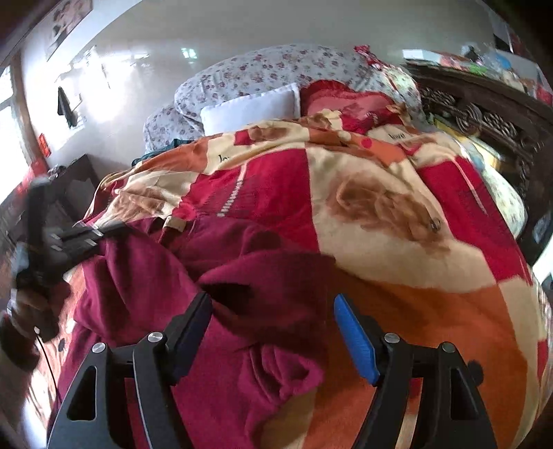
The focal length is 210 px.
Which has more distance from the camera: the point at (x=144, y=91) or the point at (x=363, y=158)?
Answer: The point at (x=144, y=91).
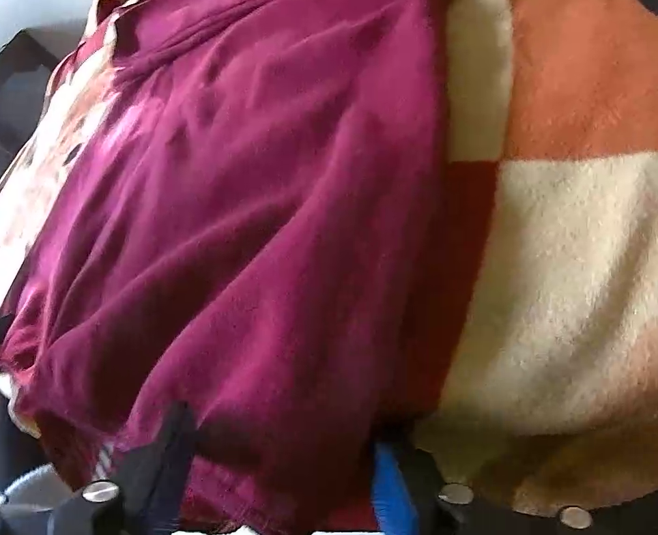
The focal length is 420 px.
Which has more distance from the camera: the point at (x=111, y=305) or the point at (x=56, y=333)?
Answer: The point at (x=56, y=333).
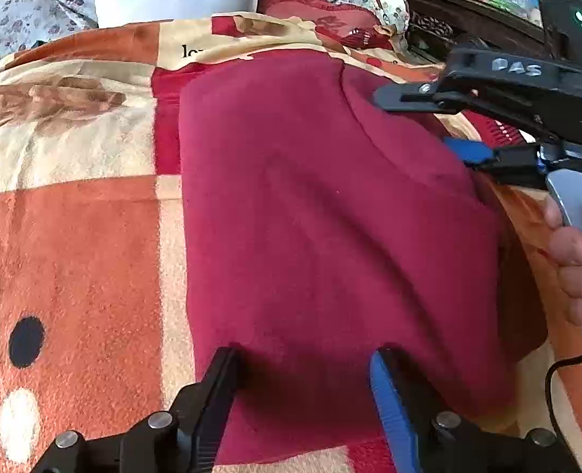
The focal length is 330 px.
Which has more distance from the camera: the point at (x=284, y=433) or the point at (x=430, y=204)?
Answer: The point at (x=430, y=204).
